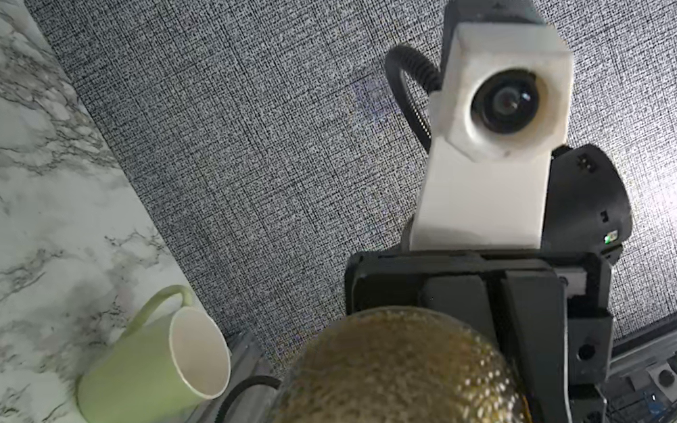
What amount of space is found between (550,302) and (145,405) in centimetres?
38.9

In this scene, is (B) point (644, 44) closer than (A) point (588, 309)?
No

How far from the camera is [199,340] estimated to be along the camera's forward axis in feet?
1.520

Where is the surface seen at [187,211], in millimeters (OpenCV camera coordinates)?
(-212, 3, 723)

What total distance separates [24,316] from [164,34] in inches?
15.38

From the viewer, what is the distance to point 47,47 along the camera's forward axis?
617 millimetres

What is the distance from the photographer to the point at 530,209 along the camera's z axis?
0.492 ft

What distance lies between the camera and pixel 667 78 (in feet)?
1.908

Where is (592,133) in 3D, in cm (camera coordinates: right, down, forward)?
(37.6, -10.8, 61.2)

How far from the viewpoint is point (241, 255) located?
0.728 metres

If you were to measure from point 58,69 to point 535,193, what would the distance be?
62.9 cm

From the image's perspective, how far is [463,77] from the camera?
0.116 metres

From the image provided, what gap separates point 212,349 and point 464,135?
1.329ft

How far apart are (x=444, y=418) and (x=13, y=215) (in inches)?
19.36

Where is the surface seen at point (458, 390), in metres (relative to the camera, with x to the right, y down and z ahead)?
(0.025, 0.035, 0.090)

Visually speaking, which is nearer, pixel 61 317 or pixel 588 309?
pixel 588 309

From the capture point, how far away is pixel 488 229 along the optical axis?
0.156 metres

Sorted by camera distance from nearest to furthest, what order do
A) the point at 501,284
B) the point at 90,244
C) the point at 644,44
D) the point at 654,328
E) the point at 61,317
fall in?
the point at 501,284 < the point at 61,317 < the point at 90,244 < the point at 644,44 < the point at 654,328

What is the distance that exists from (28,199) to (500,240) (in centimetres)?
48.0

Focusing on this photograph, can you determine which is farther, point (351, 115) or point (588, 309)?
point (351, 115)

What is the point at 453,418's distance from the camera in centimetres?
8.3

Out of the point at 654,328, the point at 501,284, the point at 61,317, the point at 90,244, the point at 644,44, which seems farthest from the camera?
the point at 654,328

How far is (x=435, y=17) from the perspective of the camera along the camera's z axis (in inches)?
24.24
